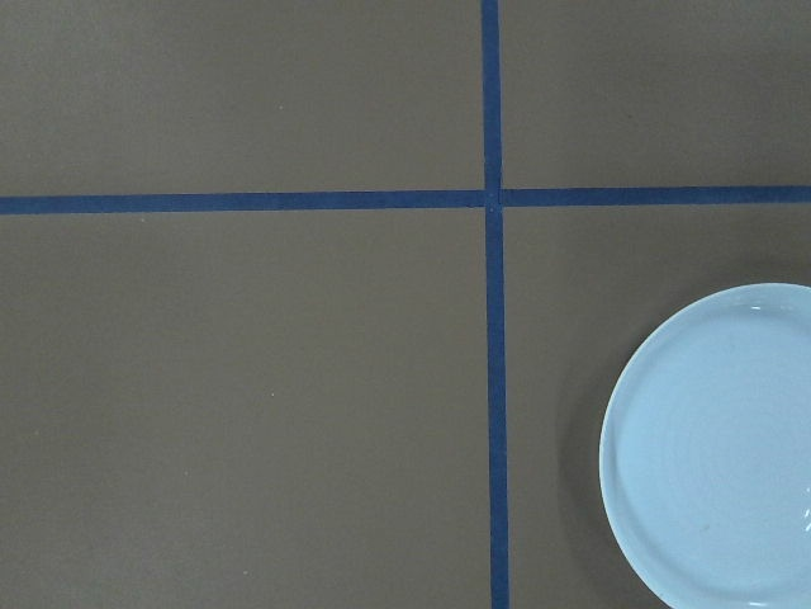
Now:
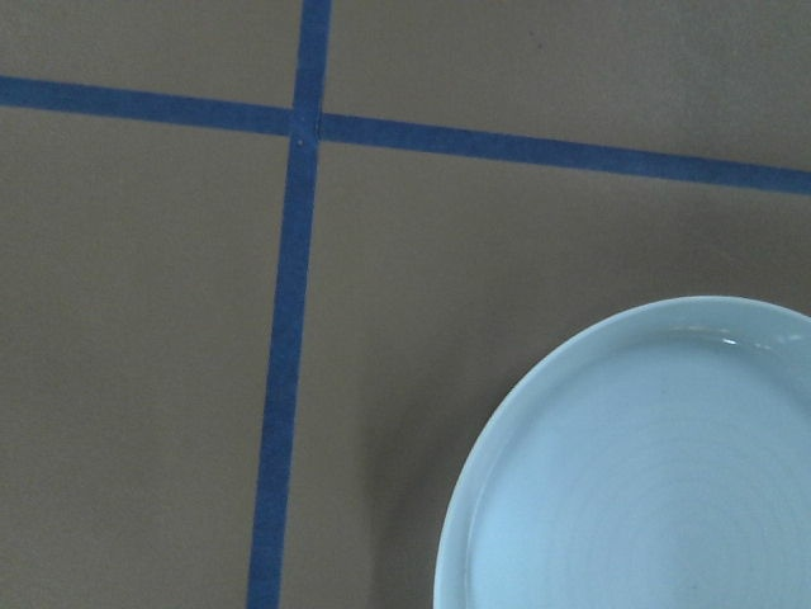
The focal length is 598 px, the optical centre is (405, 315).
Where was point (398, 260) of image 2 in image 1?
[557, 276]
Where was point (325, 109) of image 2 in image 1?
[504, 187]
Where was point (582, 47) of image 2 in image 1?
[665, 122]
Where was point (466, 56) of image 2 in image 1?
[589, 139]
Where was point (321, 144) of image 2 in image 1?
[504, 209]
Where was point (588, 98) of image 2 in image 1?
[671, 156]
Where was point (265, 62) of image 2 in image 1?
[465, 162]
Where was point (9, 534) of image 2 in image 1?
[358, 451]
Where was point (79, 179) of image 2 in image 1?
[368, 248]
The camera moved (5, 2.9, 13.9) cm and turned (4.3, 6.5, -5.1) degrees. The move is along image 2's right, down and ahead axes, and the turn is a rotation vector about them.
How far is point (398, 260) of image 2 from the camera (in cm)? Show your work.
Match in image 1: (557, 276)
Lens distortion: small
With the camera's turn undone = (557, 276) rotated by (-4.3, -6.5, 5.1) degrees = (487, 332)
Parallax in x = 487 − 398 = 89 px
Pixels from centre = 487 − 405 = 82 px
Depth = (focal length × move right − pixels from centre × move ahead) ÷ parallax = (598 × 5 − 82 × 13.9) ÷ 89 = (2990 − 1139.8) ÷ 89 = 1850.2 ÷ 89 = 20.8 cm
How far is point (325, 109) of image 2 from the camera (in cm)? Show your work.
Match in image 1: (504, 187)
Lens distortion: small
With the camera's turn undone = (504, 187) rotated by (-4.3, -6.5, 5.1) degrees = (443, 241)
Parallax in y = 241 − 109 = 132 px
Pixels from centre = 241 − 315 = -74 px
Depth = (focal length × move down − pixels from centre × move ahead) ÷ parallax = (598 × 2.9 − (-74) × 13.9) ÷ 132 = (1734.2 − (-1028.6)) ÷ 132 = 2762.8 ÷ 132 = 20.9 cm
